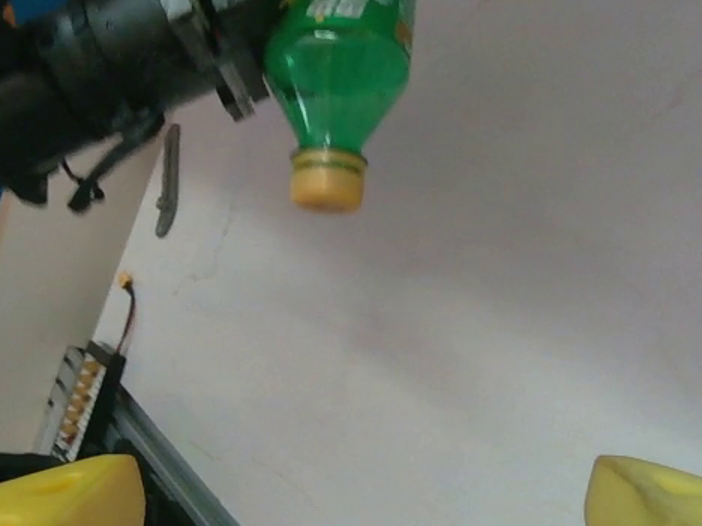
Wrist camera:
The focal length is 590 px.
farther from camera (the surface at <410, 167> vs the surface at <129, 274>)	The surface at <129, 274>.
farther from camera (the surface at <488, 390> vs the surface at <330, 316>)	The surface at <330, 316>.
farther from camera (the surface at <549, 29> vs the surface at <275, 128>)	The surface at <275, 128>.
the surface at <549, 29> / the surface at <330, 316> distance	23.1cm.
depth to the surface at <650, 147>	28.8cm.
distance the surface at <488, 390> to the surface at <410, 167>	16.1cm.
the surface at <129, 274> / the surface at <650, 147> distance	55.2cm.
